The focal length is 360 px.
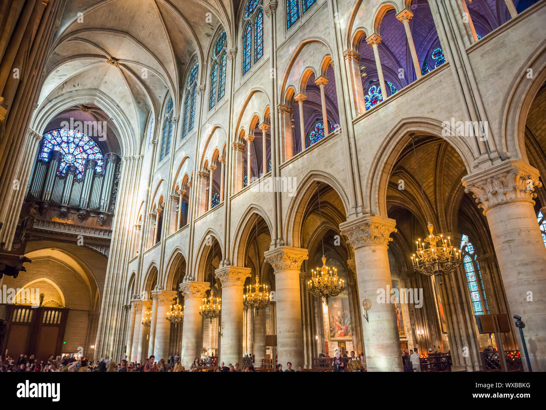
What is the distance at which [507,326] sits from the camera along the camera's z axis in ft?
20.5

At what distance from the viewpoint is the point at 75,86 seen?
26.5 m

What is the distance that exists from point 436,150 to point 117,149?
3116 centimetres

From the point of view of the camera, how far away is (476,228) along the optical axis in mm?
16503

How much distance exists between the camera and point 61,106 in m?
26.6

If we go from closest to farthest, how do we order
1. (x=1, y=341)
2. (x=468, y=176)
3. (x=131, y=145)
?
(x=468, y=176), (x=1, y=341), (x=131, y=145)

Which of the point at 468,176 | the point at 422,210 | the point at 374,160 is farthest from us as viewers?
the point at 422,210

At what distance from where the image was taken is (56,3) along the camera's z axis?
42.7ft

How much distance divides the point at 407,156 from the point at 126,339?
1945 centimetres

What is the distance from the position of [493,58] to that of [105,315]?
81.7ft

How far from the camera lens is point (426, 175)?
44.6 feet

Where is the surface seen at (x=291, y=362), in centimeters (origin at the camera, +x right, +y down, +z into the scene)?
(54, 453, 1023)

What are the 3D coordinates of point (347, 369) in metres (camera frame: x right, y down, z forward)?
(2.19, 4.80, 10.40)

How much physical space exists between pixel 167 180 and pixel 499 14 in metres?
18.0

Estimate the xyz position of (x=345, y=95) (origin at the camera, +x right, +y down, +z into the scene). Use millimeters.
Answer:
(2151, -3229, 10482)

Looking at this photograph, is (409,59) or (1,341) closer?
(409,59)

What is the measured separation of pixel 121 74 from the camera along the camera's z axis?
84.5ft

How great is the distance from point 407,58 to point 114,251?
22.2m

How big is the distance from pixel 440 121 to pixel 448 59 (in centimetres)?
141

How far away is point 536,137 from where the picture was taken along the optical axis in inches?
426

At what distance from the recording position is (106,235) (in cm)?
3031

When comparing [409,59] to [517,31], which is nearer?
[517,31]
